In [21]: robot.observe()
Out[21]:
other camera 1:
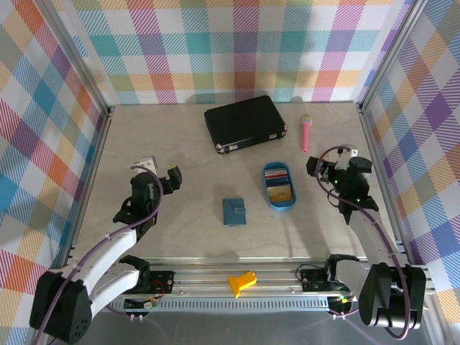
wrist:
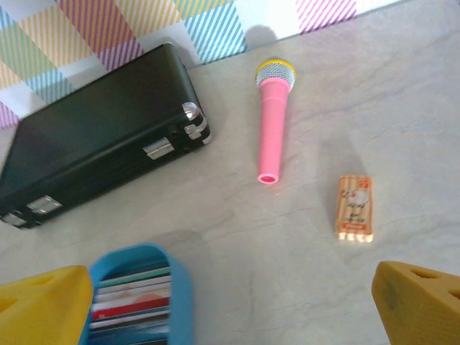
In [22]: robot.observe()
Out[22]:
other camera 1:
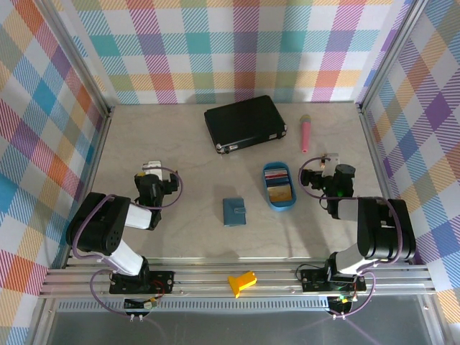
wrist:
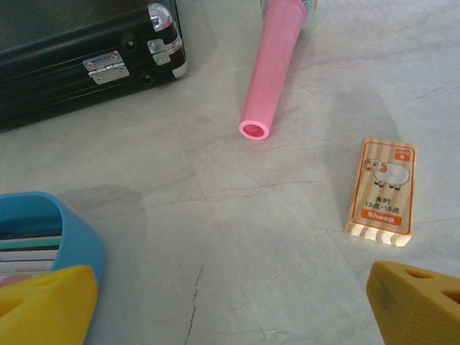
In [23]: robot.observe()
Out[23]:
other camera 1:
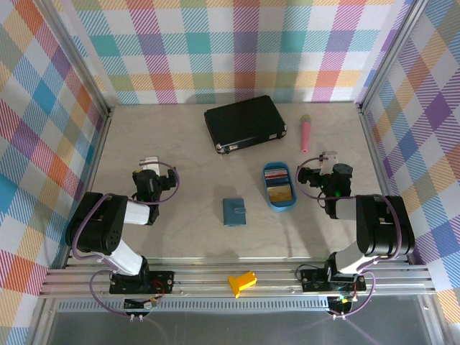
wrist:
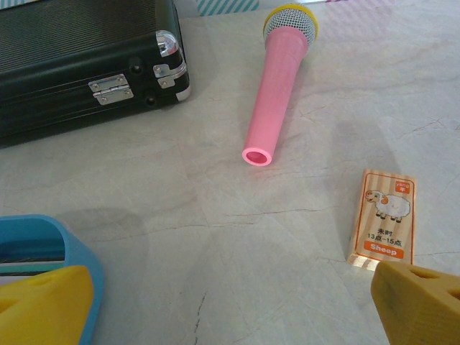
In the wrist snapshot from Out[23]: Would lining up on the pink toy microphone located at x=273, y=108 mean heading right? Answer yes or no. yes
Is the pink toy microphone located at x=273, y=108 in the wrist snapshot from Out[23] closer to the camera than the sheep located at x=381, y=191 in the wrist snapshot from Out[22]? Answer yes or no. no
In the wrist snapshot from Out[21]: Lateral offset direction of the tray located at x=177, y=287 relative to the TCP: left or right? left
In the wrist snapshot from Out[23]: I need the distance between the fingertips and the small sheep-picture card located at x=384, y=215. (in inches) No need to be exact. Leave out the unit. 4
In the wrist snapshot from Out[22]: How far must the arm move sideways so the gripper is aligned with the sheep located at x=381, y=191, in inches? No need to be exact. right by 3
